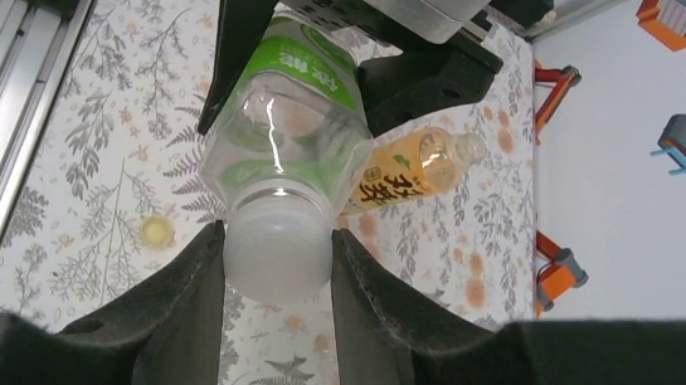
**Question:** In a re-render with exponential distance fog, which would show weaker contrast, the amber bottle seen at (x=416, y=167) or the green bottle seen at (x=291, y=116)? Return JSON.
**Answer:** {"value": "the amber bottle"}

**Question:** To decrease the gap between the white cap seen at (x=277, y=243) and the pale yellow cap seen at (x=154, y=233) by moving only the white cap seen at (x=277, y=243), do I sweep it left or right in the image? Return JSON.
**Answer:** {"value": "left"}

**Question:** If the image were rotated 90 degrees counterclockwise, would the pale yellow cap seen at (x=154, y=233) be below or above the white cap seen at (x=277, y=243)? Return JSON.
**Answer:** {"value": "below"}

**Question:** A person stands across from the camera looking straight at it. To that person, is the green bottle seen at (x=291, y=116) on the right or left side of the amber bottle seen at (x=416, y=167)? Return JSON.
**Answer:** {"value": "right"}

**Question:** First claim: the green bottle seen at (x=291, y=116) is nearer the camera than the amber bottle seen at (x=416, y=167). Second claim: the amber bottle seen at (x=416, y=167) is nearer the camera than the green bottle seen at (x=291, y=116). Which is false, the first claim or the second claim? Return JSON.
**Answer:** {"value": "the second claim"}

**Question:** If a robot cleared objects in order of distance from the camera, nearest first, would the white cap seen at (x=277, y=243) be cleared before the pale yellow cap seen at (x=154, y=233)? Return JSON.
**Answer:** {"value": "yes"}

